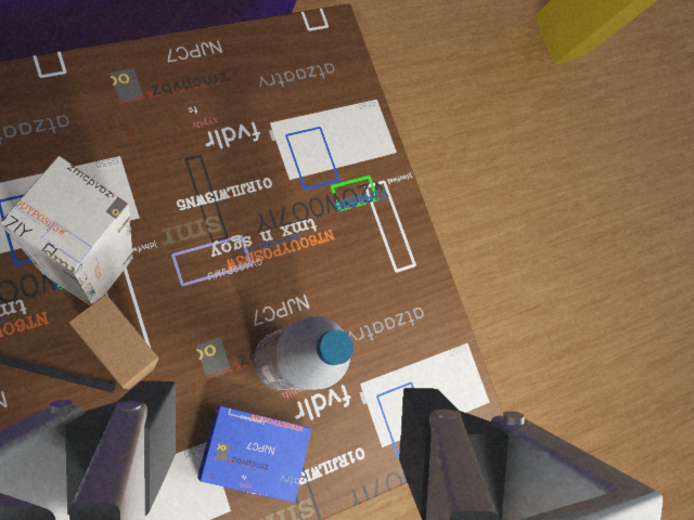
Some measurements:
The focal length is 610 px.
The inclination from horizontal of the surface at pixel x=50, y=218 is 0 degrees.
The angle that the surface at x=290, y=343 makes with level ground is 63 degrees.
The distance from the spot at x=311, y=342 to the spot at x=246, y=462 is 198 mm.
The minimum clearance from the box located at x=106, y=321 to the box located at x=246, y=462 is 82 mm.
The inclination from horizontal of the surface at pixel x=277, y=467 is 0 degrees.
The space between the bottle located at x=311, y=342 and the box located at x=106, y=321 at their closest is 115 mm.
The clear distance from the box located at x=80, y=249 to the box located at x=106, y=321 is 32 mm.
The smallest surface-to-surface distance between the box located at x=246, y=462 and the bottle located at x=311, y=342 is 34 mm.
